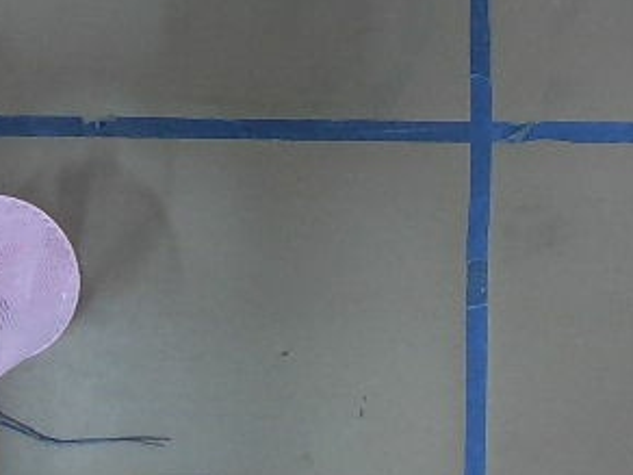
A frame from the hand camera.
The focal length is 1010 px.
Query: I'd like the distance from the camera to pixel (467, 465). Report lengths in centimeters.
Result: Roughly 50.2 cm.
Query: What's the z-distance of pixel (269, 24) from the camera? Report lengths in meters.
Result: 0.478 m, roughly.
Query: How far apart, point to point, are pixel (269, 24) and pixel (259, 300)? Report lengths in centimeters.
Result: 13.3 cm
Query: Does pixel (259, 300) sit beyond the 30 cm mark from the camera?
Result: yep
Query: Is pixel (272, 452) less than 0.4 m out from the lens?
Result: nope
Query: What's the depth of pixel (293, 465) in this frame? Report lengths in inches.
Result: Close to 20.3 in.
